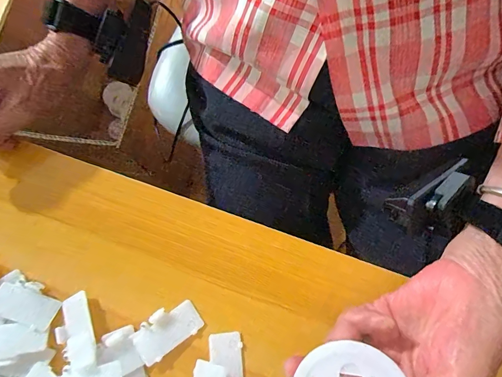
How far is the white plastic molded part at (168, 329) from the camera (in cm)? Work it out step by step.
Endpoints: (137, 351), (195, 308)
True size ≈ 5.3 cm
Size in the image = √((195 - 137)² + (351 - 308)²) = 72 px
Focal length ≈ 360 px
Distance = focal length · true size / size in the image = 360 · 5.3 / 72 = 26.5 cm
